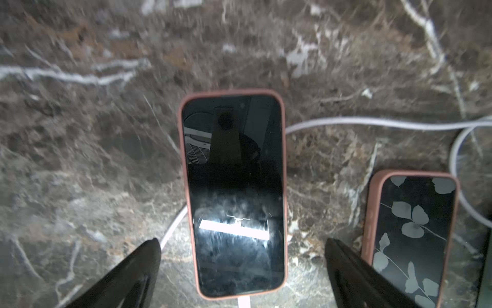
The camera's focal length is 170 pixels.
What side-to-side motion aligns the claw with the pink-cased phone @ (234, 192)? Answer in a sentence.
The sideways correction needed to align the end effector with the pink-cased phone @ (234, 192) is 6 millimetres to the left.
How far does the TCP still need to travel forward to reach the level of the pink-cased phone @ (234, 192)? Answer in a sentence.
The forward offset of the pink-cased phone @ (234, 192) from the gripper's fingertips along the tool axis is 41 millimetres.
